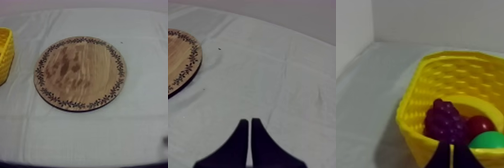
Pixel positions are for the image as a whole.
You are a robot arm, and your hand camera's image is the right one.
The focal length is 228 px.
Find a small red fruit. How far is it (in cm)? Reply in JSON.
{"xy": [480, 125], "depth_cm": 35.0}
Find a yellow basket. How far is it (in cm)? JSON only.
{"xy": [425, 87], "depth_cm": 40.3}
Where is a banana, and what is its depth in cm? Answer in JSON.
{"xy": [481, 106], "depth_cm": 41.0}
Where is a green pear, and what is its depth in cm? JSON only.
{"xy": [490, 140], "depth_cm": 29.9}
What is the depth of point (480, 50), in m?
0.71
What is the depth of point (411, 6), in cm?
66.9
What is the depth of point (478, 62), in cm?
42.0
